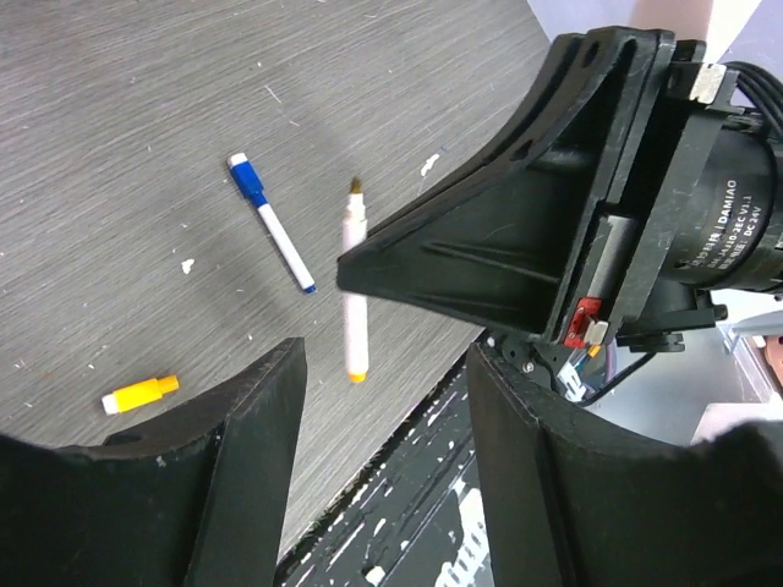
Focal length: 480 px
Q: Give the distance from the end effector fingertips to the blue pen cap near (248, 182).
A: The blue pen cap near (248, 182) is 9.1in away.
